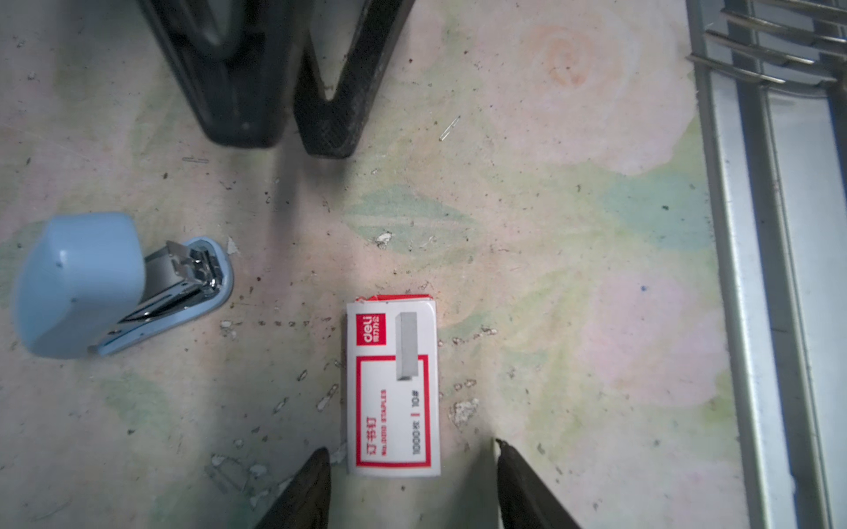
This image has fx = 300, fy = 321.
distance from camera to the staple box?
~9.7 cm.
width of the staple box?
~3.0 cm.
